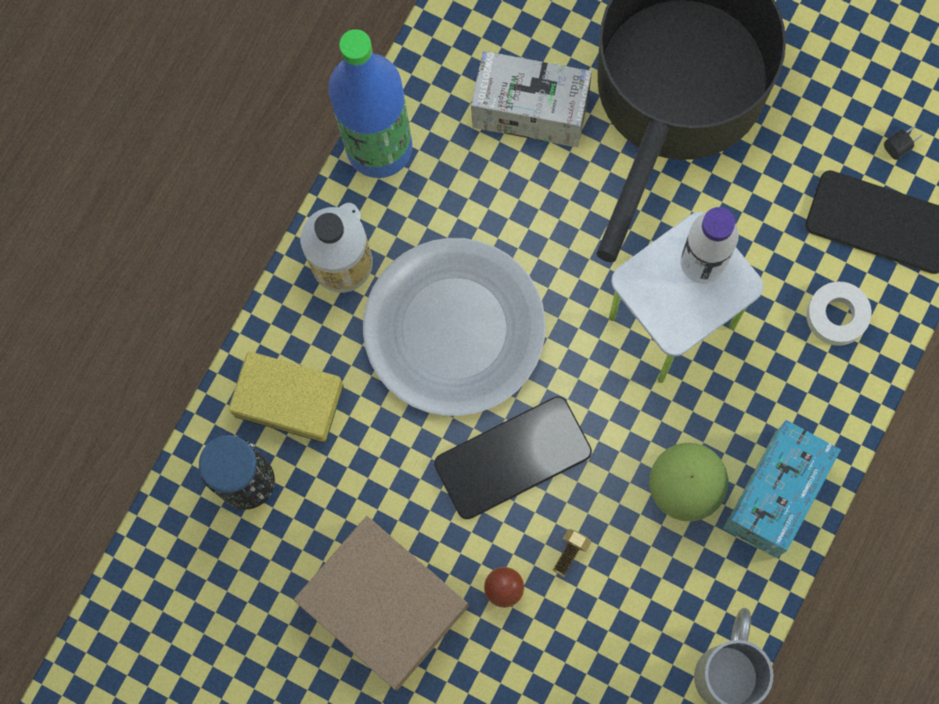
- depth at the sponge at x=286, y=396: 1.87 m
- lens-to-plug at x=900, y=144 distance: 1.92 m
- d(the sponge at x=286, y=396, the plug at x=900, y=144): 0.73 m
